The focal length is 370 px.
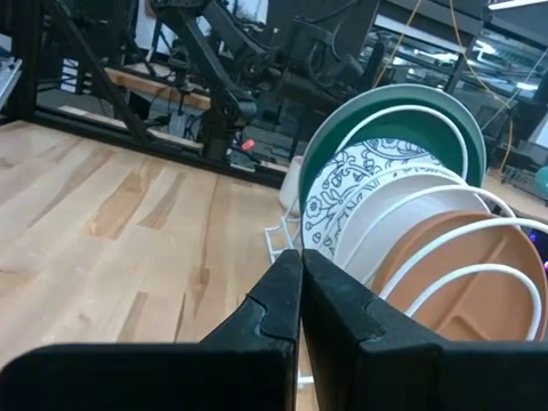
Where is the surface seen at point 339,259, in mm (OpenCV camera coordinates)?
(63, 52, 358)

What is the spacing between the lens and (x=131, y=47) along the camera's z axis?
2.528 metres

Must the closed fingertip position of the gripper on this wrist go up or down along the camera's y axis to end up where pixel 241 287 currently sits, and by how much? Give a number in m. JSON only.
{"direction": "down", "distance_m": 0.073}

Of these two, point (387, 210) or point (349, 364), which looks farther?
point (387, 210)

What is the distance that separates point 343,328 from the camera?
6.5cm

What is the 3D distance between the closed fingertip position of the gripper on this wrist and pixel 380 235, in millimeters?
240

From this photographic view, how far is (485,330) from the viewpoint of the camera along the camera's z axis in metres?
0.344

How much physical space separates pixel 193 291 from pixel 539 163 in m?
3.883

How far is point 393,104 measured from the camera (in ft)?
1.448

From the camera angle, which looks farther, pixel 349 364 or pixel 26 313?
pixel 26 313

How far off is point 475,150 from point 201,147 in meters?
0.510

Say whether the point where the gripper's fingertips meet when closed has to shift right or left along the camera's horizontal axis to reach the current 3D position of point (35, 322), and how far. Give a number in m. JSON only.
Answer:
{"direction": "left", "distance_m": 0.195}

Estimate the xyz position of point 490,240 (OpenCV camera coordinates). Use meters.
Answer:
(0.195, 0.031, 0.332)

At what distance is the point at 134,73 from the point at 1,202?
72.12 inches

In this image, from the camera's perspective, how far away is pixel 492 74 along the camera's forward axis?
4081mm

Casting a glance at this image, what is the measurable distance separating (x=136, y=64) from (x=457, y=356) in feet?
8.346

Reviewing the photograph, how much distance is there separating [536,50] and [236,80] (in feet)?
15.069

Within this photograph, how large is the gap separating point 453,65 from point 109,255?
15.533ft

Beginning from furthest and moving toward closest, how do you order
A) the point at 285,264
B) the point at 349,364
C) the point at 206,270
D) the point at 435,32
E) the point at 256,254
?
the point at 435,32 > the point at 256,254 > the point at 206,270 > the point at 285,264 > the point at 349,364

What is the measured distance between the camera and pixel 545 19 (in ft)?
12.735

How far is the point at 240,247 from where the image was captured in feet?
1.636

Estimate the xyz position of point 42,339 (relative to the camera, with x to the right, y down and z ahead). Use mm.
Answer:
(-171, 99, 274)

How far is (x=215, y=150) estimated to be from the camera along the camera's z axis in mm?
745

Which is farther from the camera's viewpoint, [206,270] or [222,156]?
[222,156]

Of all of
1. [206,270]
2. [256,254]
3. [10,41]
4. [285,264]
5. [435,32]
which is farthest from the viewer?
[435,32]

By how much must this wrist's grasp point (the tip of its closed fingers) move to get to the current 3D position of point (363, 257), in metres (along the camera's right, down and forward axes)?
(0.071, 0.030, 0.231)

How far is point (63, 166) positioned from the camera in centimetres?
56.0
